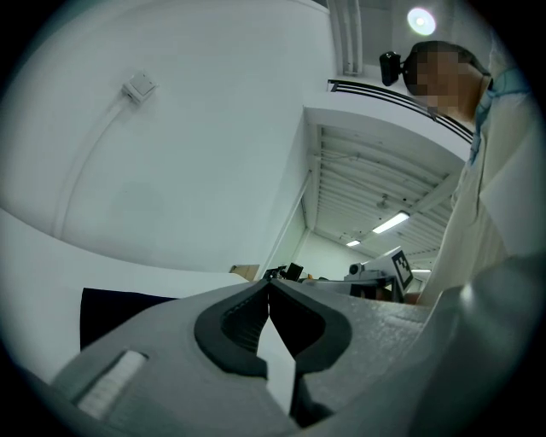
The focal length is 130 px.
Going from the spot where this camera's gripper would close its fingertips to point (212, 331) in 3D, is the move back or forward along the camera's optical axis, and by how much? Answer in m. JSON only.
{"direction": "back", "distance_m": 0.069}

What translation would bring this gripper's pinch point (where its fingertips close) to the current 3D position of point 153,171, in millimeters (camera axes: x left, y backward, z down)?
(422, -241, -214)

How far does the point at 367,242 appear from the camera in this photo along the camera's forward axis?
4.020 m

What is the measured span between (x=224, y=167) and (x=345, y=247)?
5220 millimetres

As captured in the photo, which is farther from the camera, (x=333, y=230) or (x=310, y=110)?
(x=333, y=230)

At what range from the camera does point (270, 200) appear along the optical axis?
4.108 feet

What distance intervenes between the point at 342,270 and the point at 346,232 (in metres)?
1.411

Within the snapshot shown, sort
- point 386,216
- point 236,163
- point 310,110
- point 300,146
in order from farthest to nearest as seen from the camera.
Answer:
point 386,216, point 300,146, point 310,110, point 236,163

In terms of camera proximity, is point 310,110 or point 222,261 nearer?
point 222,261

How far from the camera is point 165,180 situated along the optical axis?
39.9 centimetres

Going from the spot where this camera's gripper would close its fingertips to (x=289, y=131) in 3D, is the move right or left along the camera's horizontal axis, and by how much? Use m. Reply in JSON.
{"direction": "right", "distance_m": 0.170}

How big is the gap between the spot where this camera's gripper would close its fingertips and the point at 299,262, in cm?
493.8

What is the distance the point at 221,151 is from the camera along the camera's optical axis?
0.575m

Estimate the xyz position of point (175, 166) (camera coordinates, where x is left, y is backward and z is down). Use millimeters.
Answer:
(370, -414, -198)

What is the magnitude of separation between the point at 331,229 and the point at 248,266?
4137 mm

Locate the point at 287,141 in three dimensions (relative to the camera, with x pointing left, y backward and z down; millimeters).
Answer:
(-164, -1113, -719)

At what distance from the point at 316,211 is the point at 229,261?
3.386 m

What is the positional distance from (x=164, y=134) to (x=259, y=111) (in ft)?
1.927

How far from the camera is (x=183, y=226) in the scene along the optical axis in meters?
0.540

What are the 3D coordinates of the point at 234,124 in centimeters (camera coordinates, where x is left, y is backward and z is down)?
(18.7, -56.5, -47.7)

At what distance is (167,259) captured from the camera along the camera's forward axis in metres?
0.500

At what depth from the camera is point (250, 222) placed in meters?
1.063

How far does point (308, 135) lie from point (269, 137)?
3.110 ft

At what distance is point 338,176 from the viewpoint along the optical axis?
7.209 feet

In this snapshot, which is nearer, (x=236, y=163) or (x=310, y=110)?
(x=236, y=163)

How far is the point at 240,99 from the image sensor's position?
51.5 cm

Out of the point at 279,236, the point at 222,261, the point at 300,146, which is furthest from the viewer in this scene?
the point at 279,236
